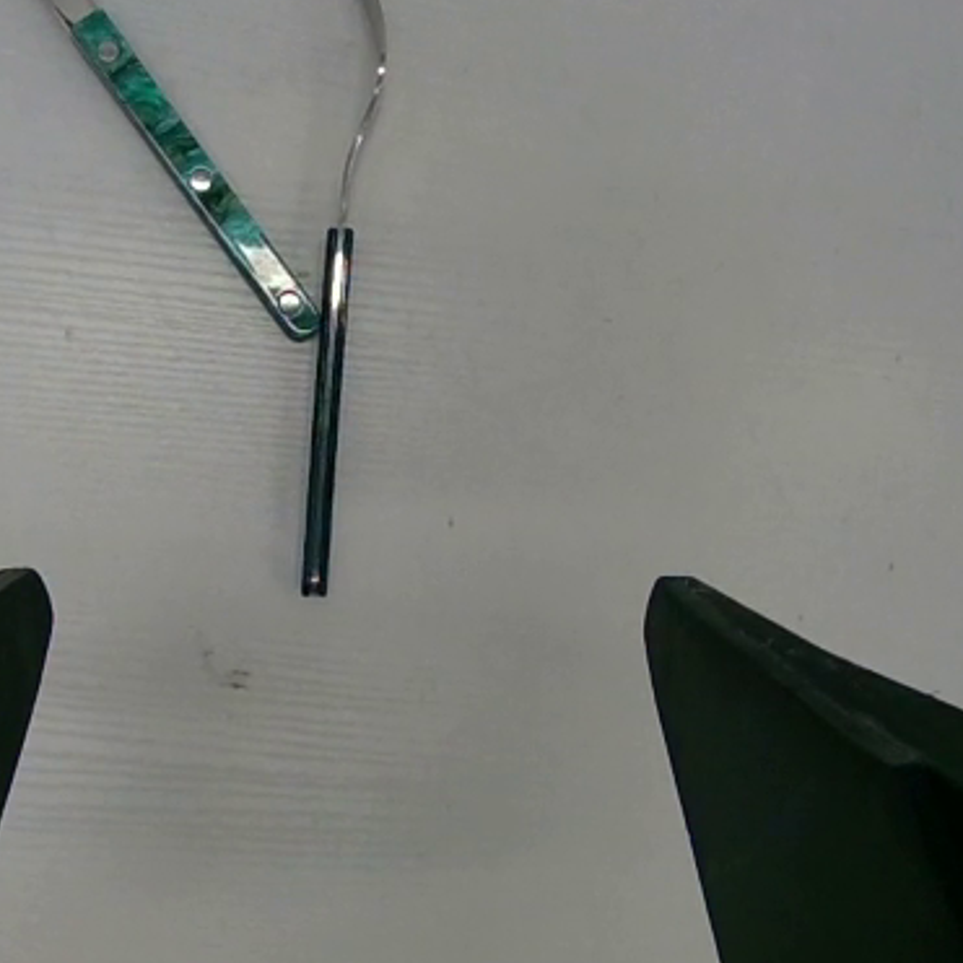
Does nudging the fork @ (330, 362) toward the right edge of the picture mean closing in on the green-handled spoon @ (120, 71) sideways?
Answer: No.
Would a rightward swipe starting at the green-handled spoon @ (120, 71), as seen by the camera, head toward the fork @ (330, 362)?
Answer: Yes.
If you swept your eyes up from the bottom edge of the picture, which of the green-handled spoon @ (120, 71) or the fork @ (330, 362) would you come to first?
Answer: The fork.
